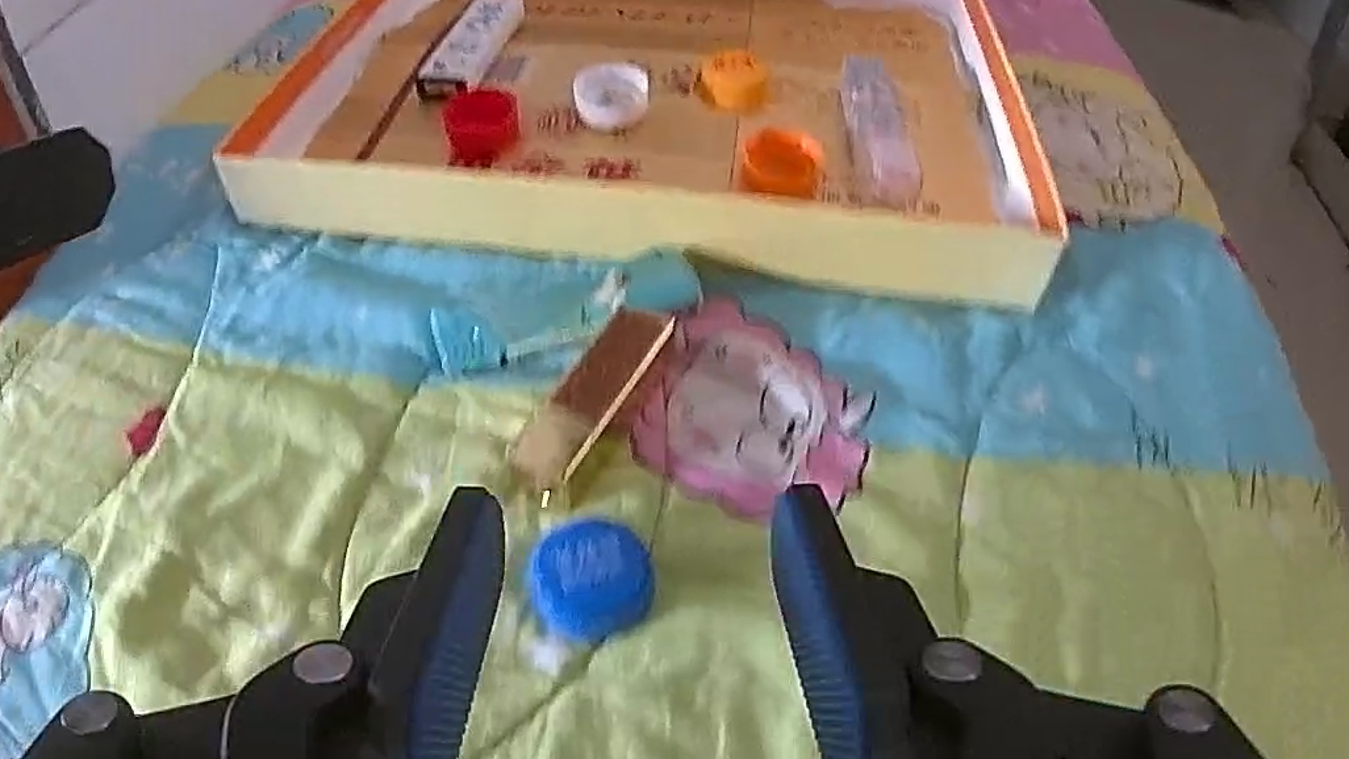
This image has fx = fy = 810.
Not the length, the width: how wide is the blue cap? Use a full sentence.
The blue cap is roughly 3.0 cm across.
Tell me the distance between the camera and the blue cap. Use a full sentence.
Looking through the camera, the blue cap is about 18.2 cm away.
